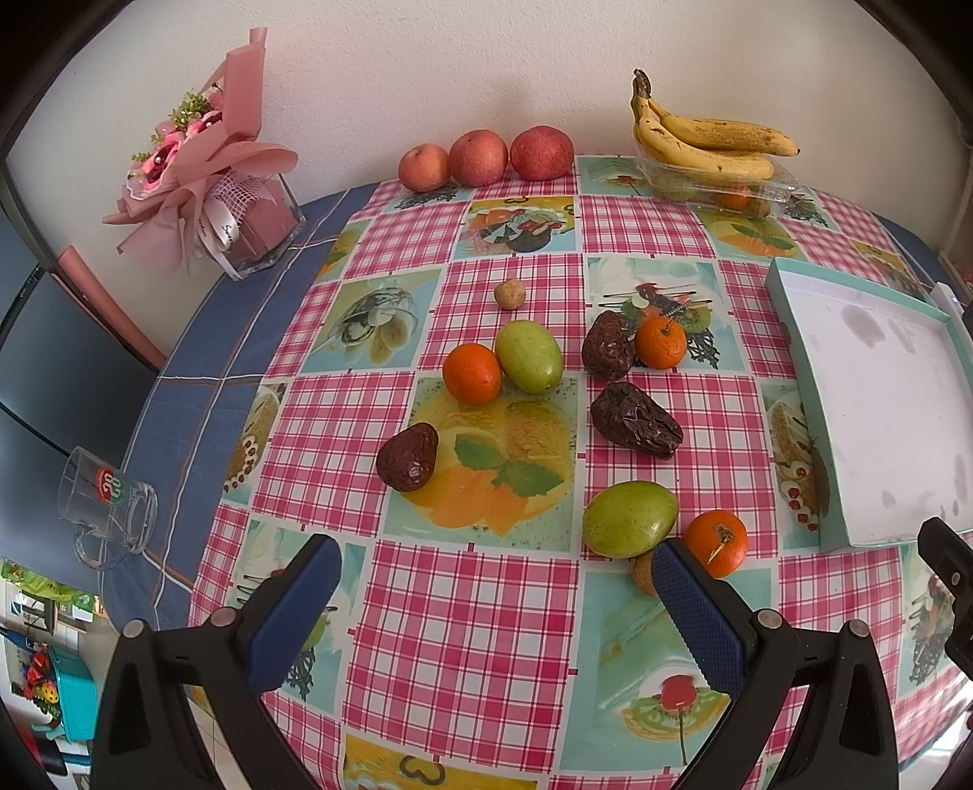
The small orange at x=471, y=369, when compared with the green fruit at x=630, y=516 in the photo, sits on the left.
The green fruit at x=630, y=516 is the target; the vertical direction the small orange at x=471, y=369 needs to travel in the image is down.
